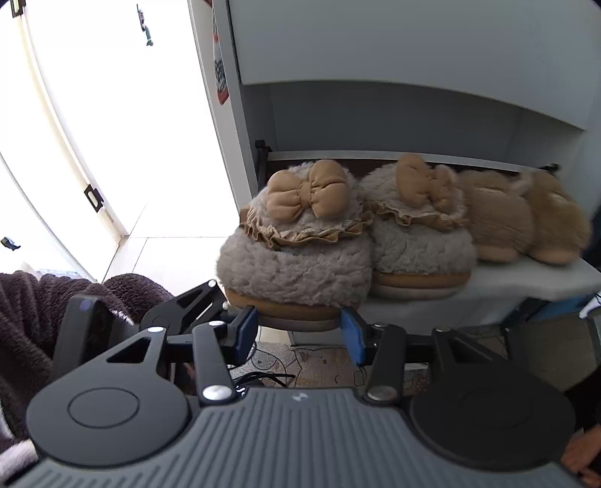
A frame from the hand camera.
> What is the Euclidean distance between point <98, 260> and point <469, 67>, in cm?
141.1 centimeters.
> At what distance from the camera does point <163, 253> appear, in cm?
114.7 centimeters.
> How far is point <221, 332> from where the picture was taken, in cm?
9.3 centimeters.
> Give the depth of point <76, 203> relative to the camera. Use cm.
91.8 centimeters.
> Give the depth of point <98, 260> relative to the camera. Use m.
1.059 meters.
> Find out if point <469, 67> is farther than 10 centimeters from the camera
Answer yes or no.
Yes.
